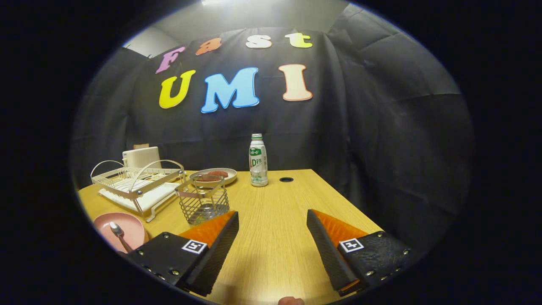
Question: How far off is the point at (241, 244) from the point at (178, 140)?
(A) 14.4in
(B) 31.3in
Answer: (B) 31.3in

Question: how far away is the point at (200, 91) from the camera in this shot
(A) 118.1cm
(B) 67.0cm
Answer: (B) 67.0cm

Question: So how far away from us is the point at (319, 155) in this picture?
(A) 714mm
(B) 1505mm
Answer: (A) 714mm

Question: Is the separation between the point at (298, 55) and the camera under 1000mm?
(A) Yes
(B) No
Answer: (A) Yes

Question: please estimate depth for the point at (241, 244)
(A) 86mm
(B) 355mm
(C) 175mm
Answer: (C) 175mm

